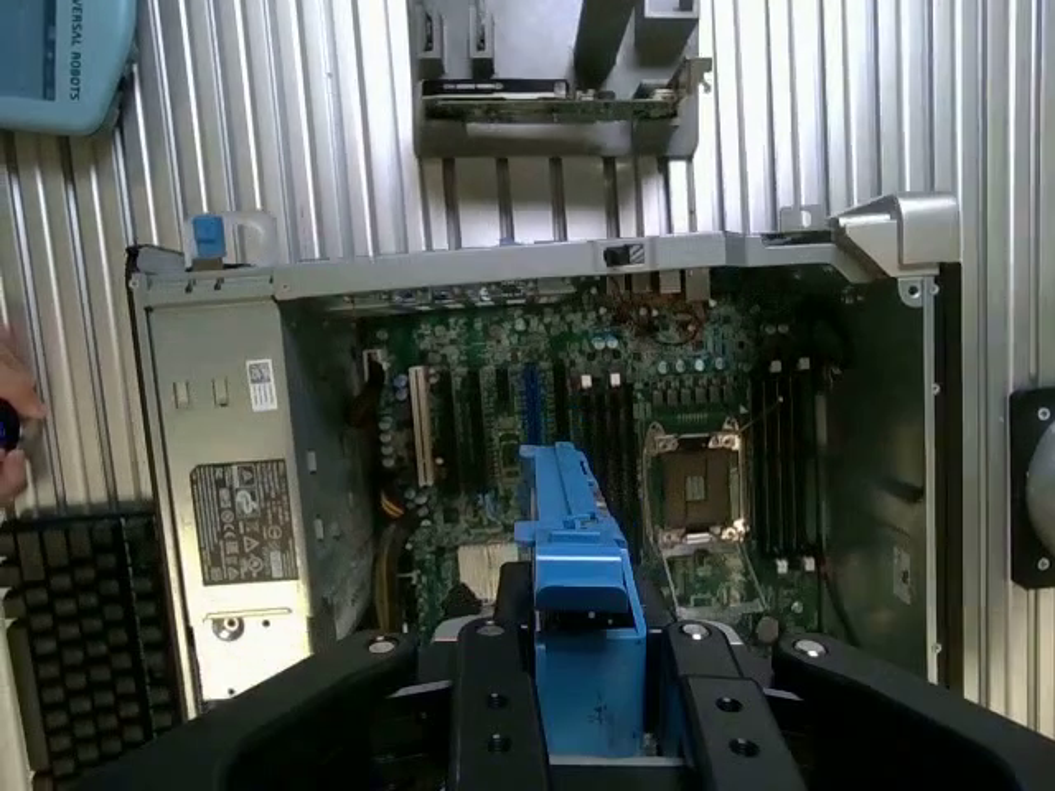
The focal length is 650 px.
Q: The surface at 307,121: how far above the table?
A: 0 millimeters
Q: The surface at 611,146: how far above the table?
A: 0 millimeters
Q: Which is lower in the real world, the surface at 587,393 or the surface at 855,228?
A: the surface at 587,393
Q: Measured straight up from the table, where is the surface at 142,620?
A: 30 millimeters
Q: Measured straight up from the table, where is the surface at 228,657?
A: 166 millimeters
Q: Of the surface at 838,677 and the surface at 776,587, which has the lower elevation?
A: the surface at 776,587
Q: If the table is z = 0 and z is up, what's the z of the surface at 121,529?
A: 24 millimeters
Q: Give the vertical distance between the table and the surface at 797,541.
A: 25 millimeters
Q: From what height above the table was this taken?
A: 495 millimeters
